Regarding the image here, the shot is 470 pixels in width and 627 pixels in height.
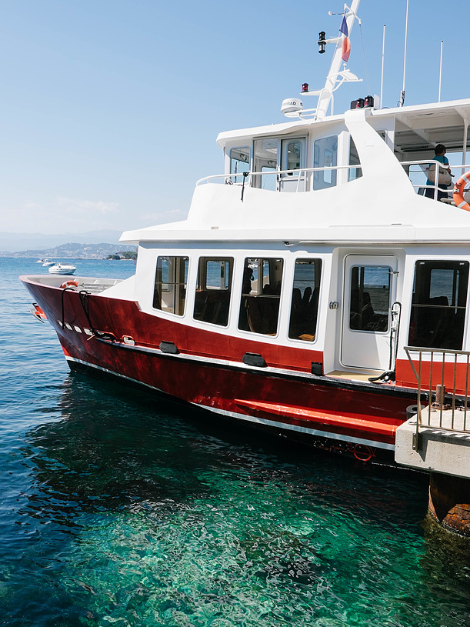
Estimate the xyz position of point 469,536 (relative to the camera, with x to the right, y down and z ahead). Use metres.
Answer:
(2.59, 2.46, 6.00)

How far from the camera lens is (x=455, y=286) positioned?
716 cm

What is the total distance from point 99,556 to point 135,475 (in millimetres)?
2000

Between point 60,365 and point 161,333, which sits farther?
point 60,365

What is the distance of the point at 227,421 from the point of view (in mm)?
9549

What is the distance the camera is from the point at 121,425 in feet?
31.9

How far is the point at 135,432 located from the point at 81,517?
9.47 ft

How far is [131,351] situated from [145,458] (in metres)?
2.39

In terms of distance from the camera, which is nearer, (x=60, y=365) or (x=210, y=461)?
(x=210, y=461)

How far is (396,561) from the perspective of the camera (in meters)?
5.78

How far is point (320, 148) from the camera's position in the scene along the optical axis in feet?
31.0

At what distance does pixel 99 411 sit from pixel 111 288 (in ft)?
8.10

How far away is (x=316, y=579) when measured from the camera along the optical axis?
5466mm

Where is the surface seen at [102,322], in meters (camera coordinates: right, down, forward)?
(-2.62, 0.18, 10.49)

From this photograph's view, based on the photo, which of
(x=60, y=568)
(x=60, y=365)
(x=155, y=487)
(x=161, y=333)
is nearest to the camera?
(x=60, y=568)

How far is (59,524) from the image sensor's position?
6.38m

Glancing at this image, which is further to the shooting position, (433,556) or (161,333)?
(161,333)

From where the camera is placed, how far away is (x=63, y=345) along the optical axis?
42.1 feet

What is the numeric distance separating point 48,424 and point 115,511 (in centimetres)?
388

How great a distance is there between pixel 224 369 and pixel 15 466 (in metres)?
3.51

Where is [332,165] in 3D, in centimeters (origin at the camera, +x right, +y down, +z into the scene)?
(172, -262, 942)

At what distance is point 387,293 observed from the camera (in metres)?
7.90

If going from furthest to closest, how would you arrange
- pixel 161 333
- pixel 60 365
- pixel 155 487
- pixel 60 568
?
1. pixel 60 365
2. pixel 161 333
3. pixel 155 487
4. pixel 60 568
